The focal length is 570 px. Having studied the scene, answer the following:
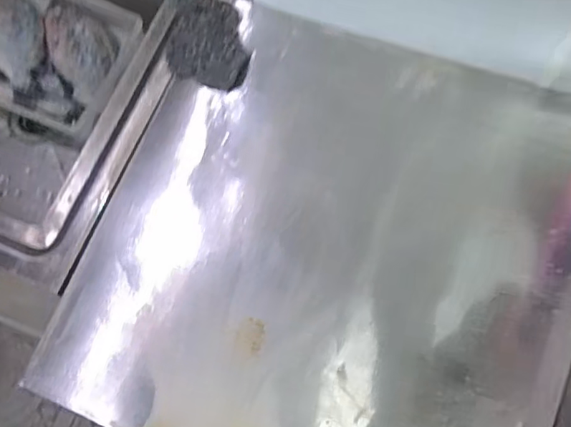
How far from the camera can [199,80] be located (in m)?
0.783

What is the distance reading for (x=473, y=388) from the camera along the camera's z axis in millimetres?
629

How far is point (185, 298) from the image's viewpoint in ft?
2.317

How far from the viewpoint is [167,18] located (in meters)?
0.830

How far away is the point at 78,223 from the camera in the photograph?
74.9 centimetres

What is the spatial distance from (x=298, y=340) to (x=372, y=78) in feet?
1.135

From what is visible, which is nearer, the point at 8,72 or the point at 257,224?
the point at 257,224

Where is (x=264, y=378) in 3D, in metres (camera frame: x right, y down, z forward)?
(-0.026, 0.197, 0.666)

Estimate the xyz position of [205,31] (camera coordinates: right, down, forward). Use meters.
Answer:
(-0.109, -0.247, 0.784)

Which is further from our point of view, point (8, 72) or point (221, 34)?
point (8, 72)

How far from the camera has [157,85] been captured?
0.791 metres

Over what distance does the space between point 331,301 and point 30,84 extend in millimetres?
645

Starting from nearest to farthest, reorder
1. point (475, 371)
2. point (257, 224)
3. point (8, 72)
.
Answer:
point (475, 371), point (257, 224), point (8, 72)

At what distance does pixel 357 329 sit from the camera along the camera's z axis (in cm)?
72.2

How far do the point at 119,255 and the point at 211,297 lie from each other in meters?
0.138

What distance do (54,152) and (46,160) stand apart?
0.021 metres

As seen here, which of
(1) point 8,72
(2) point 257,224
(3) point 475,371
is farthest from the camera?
(1) point 8,72

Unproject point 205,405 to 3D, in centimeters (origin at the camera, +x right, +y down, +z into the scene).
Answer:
(-9.5, 23.0, 66.5)

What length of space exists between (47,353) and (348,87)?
509mm

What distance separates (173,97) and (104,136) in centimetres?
11.0

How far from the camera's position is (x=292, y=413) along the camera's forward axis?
652 millimetres

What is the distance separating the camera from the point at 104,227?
2.457 ft

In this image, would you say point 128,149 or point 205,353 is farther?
point 128,149
